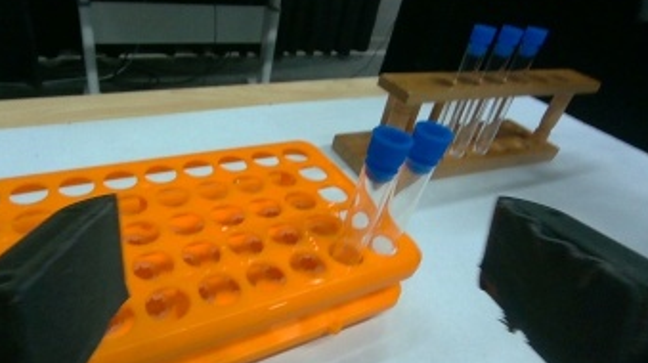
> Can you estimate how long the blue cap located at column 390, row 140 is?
2.2 cm
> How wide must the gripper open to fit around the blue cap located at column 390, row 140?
1.3 cm
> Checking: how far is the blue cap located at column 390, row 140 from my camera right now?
16.3 cm
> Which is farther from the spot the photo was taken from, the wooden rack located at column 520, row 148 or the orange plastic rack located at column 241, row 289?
the wooden rack
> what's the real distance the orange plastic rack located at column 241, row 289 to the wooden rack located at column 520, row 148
37.6 cm
